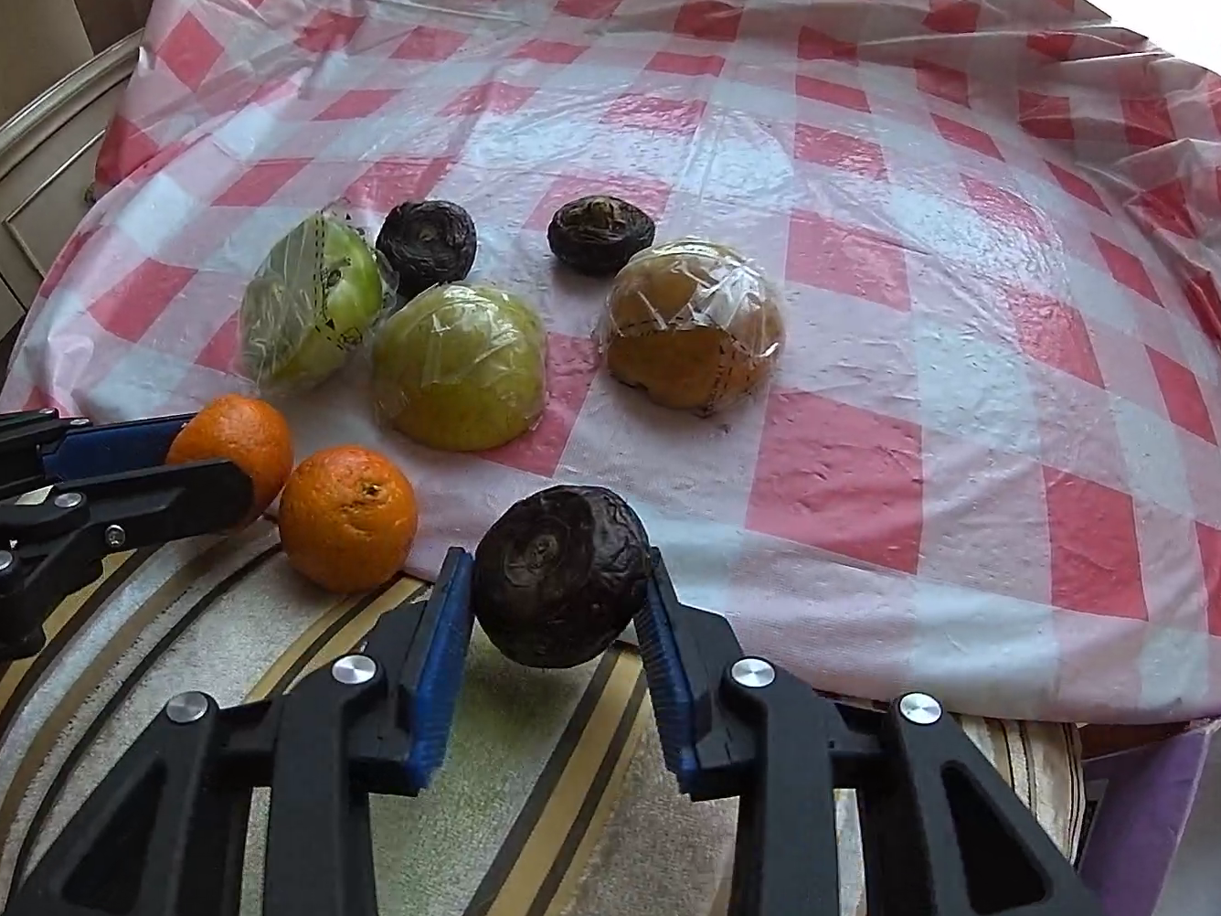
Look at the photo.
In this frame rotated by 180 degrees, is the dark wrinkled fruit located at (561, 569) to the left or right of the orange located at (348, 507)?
left

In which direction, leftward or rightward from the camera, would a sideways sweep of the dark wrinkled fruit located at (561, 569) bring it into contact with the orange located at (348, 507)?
leftward

